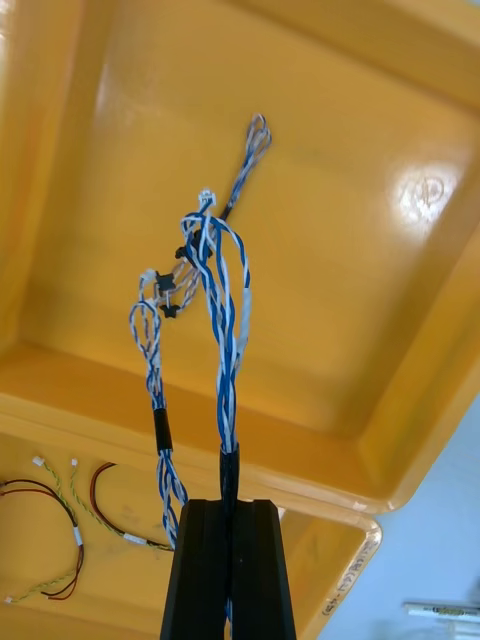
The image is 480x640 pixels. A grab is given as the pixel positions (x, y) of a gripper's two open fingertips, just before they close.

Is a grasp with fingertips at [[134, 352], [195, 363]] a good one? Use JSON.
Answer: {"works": true}

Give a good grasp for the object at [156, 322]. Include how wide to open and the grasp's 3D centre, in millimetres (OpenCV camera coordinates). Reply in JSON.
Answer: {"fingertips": [[153, 276], [172, 390]], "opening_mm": 86, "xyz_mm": [-47, 12, 274]}

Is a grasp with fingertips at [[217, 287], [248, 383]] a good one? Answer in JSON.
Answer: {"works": true}

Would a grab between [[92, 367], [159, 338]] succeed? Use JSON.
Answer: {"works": false, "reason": "misses"}

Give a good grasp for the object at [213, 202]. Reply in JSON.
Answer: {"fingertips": [[194, 346], [252, 326]]}

